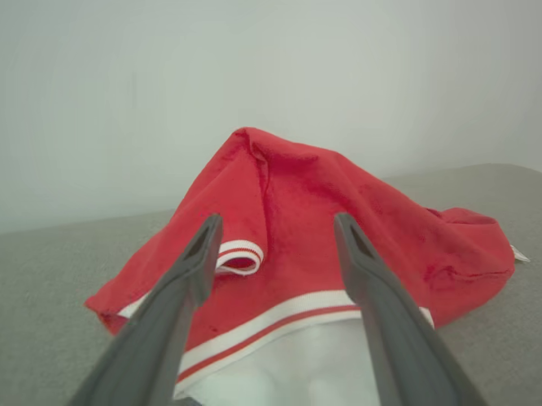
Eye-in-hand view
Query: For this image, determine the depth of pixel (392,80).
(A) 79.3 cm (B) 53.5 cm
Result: B
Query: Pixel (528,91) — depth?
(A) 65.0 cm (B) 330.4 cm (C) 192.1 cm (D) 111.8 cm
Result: A
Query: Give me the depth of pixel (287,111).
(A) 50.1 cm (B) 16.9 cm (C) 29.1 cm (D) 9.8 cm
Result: A
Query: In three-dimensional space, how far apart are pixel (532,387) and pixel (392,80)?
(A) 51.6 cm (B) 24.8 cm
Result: A
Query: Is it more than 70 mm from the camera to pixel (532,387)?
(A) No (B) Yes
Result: B
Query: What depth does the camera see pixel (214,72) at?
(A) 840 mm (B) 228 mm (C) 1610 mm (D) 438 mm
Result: D
